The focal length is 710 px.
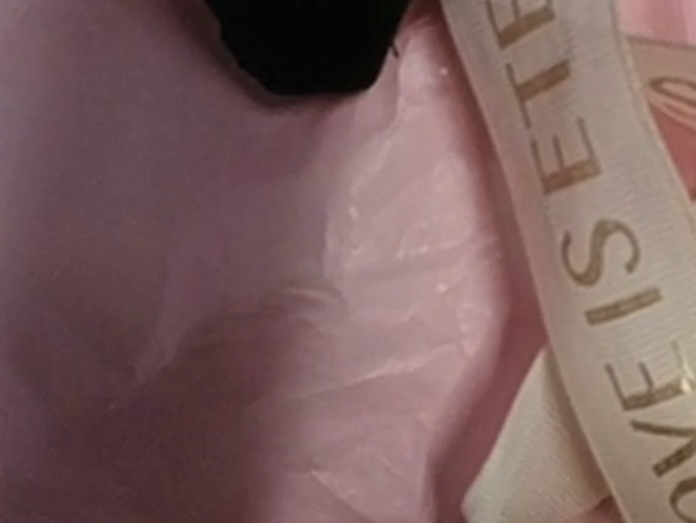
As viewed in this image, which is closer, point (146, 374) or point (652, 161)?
point (652, 161)

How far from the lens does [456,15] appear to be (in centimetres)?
9.2

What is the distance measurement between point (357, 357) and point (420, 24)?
0.05 metres

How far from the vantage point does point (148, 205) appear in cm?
10.5

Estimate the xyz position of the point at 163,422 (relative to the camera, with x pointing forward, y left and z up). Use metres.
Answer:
(0.102, 0.028, -0.024)

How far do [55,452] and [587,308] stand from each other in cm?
8.3

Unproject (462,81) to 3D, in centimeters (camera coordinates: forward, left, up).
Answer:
(9.6, -1.6, 2.5)

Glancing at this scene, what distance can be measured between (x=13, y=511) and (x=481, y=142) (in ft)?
0.31

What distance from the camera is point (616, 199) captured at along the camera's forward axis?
8.1 cm

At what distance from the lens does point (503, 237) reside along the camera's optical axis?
0.10 m

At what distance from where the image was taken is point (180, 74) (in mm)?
107

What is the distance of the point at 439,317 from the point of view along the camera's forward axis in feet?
0.31

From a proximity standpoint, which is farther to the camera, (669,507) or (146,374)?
(146,374)

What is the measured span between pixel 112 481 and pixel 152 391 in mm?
16

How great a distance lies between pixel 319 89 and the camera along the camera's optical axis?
89 mm

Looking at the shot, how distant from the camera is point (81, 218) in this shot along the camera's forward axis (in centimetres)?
10.7

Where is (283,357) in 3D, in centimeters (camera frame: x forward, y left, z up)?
(9.8, 0.9, -1.3)

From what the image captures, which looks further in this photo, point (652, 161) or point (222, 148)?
point (222, 148)

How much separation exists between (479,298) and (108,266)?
0.06 m

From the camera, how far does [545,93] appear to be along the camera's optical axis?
86 millimetres

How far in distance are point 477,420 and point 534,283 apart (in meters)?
0.02
